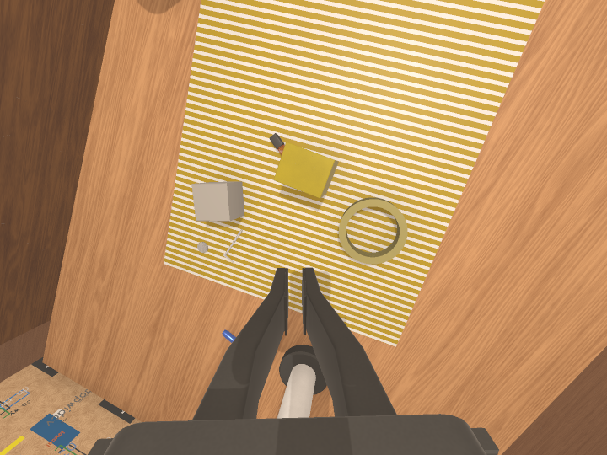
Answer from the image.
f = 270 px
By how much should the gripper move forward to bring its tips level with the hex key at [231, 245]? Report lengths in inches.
11.5 inches along the approach axis.
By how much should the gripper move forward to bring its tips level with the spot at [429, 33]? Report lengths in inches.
10.4 inches along the approach axis.
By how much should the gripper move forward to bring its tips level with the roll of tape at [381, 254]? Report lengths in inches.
8.9 inches along the approach axis.
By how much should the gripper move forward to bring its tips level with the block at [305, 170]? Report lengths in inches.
8.0 inches along the approach axis.
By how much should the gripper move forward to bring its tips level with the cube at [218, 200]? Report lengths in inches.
9.7 inches along the approach axis.
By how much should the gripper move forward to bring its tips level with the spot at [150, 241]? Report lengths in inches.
13.0 inches along the approach axis.
